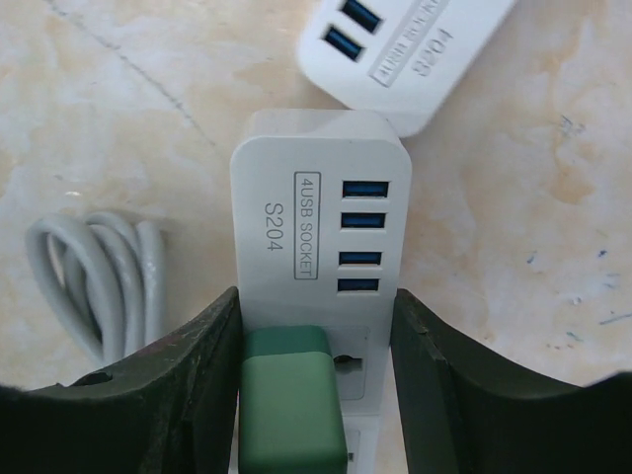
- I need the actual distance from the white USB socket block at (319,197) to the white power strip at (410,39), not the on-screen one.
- 6 centimetres
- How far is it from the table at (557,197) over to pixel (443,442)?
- 14 centimetres
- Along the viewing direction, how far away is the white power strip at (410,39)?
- 13 centimetres
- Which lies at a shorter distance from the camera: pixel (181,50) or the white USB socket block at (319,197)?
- The white USB socket block at (319,197)
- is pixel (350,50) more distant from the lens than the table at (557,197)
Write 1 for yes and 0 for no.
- 0
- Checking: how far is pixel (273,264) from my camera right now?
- 12 centimetres
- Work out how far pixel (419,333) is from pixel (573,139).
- 12 centimetres
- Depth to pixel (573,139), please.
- 17 centimetres
